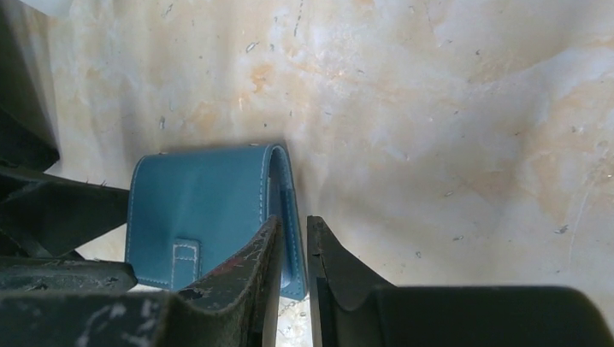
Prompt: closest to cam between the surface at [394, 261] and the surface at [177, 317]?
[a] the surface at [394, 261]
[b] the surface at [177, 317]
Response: [b] the surface at [177, 317]

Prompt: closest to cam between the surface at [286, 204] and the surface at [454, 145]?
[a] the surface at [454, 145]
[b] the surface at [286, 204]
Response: [a] the surface at [454, 145]

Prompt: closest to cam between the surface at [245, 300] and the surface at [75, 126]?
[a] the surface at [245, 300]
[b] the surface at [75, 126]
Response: [a] the surface at [245, 300]

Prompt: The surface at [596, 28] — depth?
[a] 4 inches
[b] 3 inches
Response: [a] 4 inches

